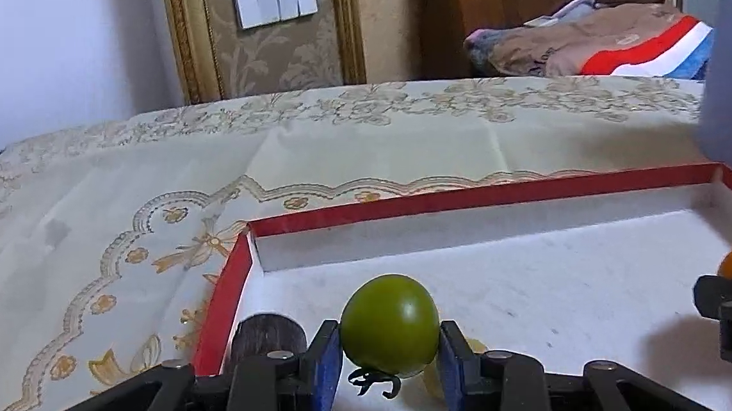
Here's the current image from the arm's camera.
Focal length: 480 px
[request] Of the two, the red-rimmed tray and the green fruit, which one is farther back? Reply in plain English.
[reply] As for the red-rimmed tray and the green fruit, the farther away is the red-rimmed tray.
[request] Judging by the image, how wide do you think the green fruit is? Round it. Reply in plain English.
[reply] To fit around the green fruit, the fingers should spread 3 cm.
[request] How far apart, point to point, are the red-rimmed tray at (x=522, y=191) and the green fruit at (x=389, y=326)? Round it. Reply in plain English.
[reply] Measured in 3D, the distance from the red-rimmed tray to the green fruit is 16 cm.
